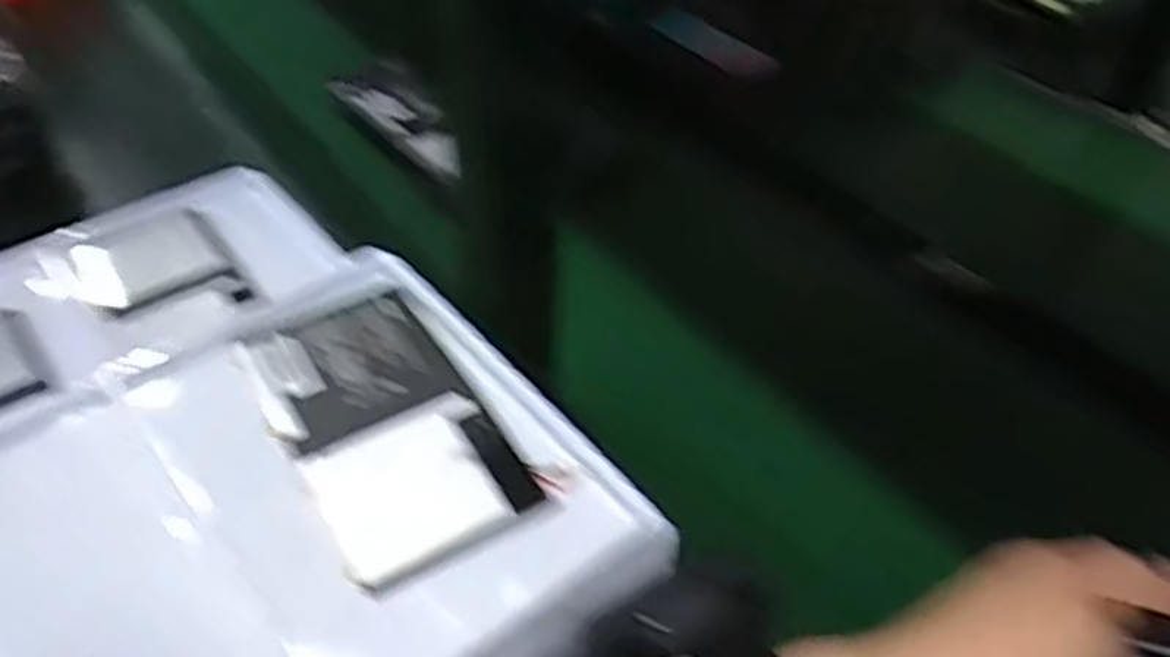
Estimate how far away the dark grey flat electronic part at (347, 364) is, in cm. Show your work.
Edge pixels: (274, 427), (457, 370)
Real span ≈ 9.8 cm
Apparent span = sqrt((457 - 274)^2 + (427 - 370)^2) = 192 px
Focal length ≈ 970 px
Distance = focal length * real span / apparent span = 970 * 9.8 / 192 = 49.5 cm
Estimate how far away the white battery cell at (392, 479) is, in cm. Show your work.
Edge pixels: (309, 491), (478, 412)
Real span ≈ 8.5 cm
Apparent span = sqrt((478 - 309)^2 + (491 - 412)^2) = 187 px
Distance = focal length * real span / apparent span = 970 * 8.5 / 187 = 44.1 cm
